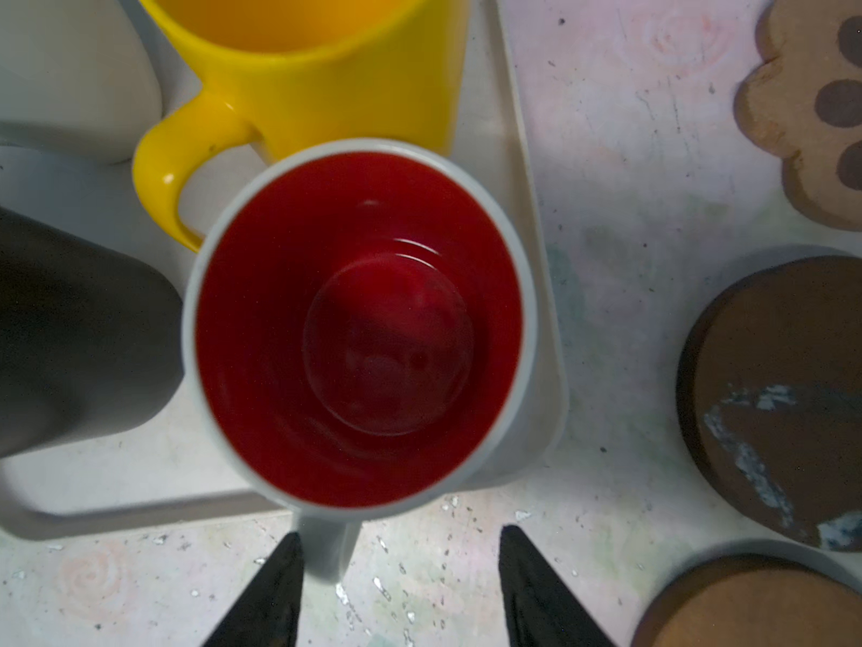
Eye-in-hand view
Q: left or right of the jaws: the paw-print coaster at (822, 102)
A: right
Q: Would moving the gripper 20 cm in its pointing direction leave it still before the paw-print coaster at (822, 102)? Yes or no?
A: no
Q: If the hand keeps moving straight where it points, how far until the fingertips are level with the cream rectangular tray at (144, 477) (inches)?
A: 2.6 in
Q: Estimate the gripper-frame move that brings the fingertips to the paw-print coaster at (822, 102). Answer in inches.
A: 7.2 in right, 4.0 in up, 4.8 in forward
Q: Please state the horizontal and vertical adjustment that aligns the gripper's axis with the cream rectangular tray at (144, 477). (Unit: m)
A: 0.123 m left, 0.049 m down
